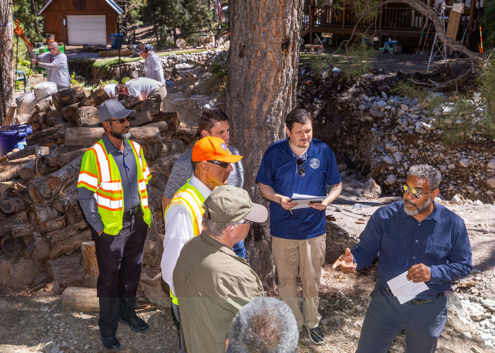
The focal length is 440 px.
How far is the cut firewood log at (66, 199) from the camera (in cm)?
512.9
